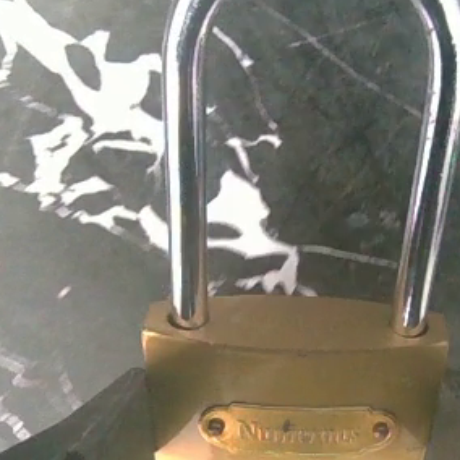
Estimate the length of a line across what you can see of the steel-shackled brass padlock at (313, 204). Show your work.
True span ≈ 4.6 cm
Edges: (169, 194), (444, 214)
Span in pixels = √((444 − 169)² + (214 − 194)²) = 276 px
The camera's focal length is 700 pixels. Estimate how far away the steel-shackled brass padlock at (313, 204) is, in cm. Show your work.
Distance from the camera = focal length × true span / span in pixels = 700 × 4.6 / 276 = 11.7 cm
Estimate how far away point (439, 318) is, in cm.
13.6
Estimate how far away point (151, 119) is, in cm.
13.8
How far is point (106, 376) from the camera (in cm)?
18.6
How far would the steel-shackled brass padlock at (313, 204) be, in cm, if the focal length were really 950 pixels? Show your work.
Distance from the camera = focal length × true span / span in pixels = 950 × 4.6 / 276 = 15.8 cm
